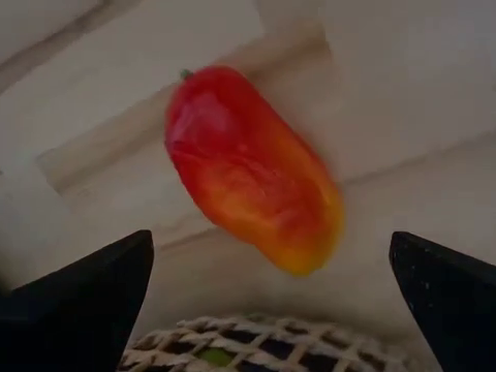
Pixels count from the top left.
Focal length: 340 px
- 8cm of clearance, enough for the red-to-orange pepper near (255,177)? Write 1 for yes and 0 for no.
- 1
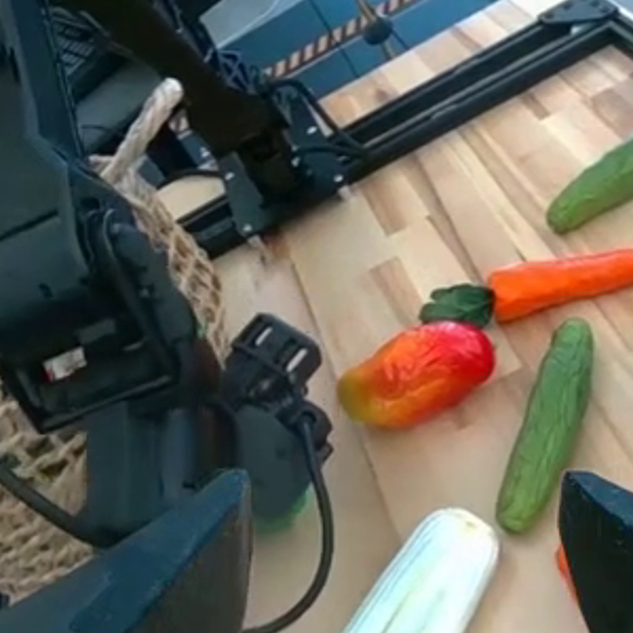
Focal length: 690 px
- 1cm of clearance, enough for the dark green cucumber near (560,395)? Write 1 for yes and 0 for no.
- 0
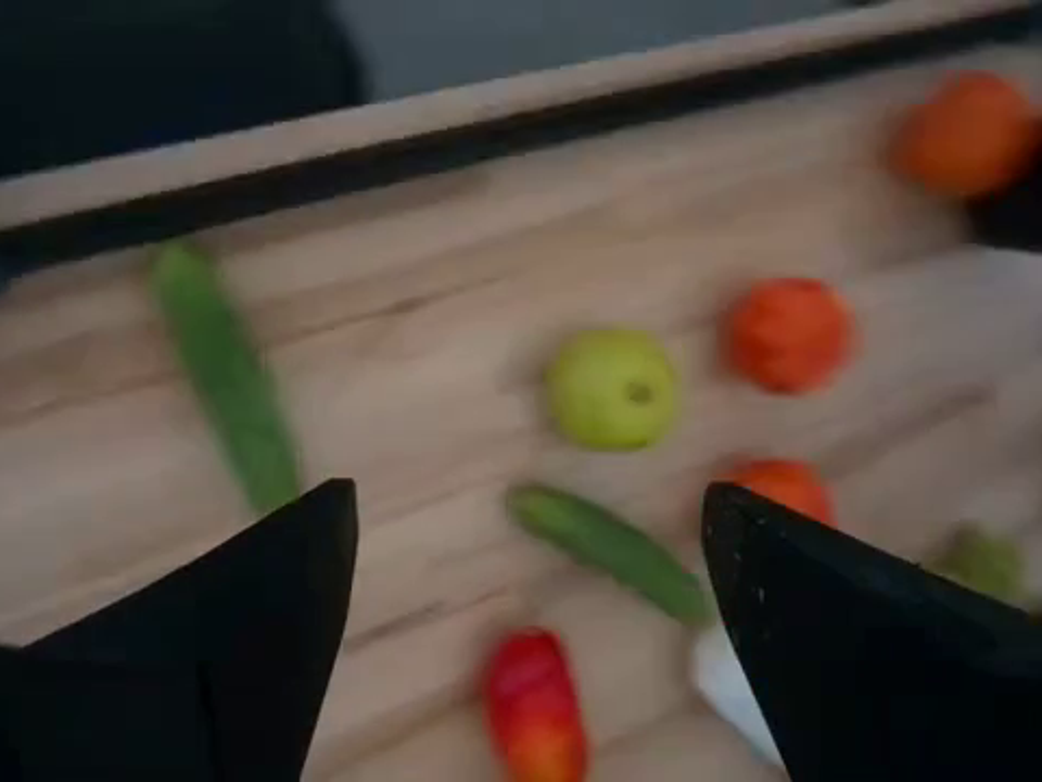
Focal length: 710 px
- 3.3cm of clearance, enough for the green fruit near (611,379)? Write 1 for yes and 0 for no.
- 0
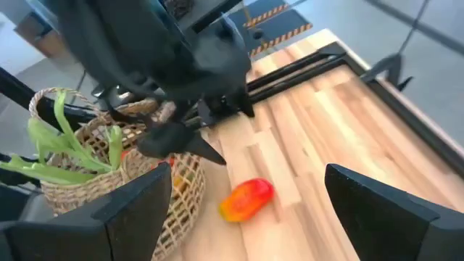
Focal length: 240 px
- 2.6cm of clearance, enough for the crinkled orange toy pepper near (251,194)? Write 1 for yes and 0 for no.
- 0
